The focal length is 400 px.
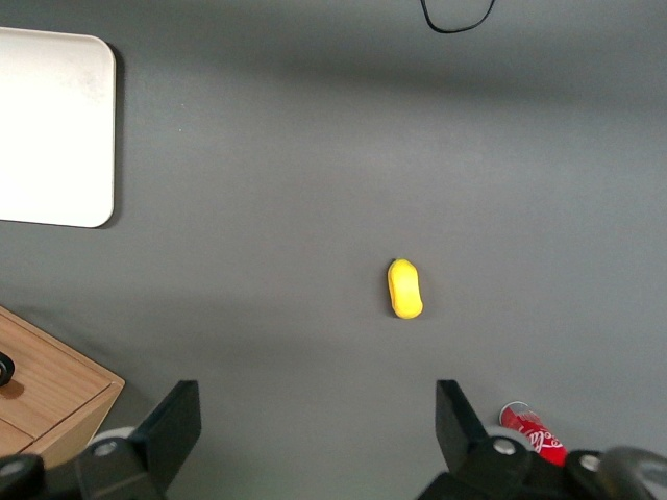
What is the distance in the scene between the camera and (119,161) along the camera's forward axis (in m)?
0.581

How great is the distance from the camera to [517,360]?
2.037ft

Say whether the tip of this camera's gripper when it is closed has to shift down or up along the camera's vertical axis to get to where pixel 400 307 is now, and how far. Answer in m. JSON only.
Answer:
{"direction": "down", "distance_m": 0.026}

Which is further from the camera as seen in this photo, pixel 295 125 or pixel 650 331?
pixel 650 331

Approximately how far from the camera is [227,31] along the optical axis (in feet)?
1.828

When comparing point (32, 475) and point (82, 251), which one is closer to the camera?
point (32, 475)

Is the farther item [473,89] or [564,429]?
[564,429]

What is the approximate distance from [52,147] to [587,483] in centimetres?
70.9

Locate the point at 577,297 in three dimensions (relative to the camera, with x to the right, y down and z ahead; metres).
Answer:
(0.365, 0.072, 0.607)

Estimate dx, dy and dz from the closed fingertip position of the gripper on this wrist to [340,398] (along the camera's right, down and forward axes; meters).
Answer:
(0.013, 0.179, 0.474)

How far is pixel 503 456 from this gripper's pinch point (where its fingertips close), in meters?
0.080

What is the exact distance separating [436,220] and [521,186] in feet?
0.439

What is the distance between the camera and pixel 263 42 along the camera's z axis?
55.9cm

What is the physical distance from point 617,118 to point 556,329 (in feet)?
1.060

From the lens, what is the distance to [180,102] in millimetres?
570

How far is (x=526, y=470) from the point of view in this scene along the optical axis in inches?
3.48

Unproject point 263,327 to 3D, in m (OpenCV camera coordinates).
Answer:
(-0.115, 0.118, 0.614)

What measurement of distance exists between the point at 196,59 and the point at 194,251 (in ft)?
0.898

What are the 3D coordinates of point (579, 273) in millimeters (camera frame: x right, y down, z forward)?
(365, 35, 603)

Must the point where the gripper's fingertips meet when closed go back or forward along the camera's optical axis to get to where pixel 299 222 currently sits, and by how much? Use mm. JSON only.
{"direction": "forward", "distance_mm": 438}

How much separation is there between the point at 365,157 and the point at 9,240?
0.545 meters

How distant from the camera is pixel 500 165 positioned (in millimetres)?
582

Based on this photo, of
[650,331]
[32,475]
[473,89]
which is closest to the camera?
[32,475]

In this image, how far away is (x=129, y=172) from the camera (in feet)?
1.914

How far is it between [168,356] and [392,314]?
1.157ft

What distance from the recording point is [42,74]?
0.564 m

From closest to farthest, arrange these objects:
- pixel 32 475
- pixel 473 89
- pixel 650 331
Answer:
pixel 32 475
pixel 473 89
pixel 650 331
